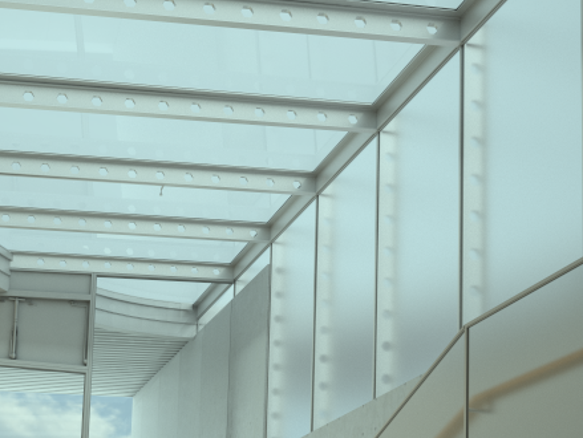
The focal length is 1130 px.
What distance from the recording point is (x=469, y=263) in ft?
28.9

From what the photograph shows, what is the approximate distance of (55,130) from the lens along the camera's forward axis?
1127 cm

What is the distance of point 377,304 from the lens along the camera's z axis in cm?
1049

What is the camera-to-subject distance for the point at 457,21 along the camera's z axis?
9.67m

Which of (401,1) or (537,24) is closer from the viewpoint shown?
(537,24)

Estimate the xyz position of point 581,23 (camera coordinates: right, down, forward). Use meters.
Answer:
(1.81, -1.18, 7.87)

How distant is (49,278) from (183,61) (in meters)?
5.73

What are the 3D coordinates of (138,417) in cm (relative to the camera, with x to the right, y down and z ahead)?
(-200, 257, 1466)

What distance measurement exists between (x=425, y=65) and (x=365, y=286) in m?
2.01

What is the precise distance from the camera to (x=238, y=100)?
425 inches

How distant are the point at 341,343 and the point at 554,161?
3898 millimetres

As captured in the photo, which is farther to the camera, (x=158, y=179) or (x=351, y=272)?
(x=158, y=179)

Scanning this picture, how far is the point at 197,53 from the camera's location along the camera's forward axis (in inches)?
393

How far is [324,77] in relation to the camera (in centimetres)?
1055

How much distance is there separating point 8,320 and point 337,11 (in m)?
7.19

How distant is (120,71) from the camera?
1018 cm

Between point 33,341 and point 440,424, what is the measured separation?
10.3 metres

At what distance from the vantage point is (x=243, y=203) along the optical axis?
44.3 feet

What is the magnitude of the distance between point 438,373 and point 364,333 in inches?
215

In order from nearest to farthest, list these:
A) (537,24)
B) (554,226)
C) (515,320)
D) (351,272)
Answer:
(515,320) < (554,226) < (537,24) < (351,272)

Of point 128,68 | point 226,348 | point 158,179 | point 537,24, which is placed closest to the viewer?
point 537,24

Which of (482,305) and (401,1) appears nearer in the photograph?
(482,305)

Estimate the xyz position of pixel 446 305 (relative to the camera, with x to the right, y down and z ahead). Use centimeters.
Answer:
(121, 69, 907)
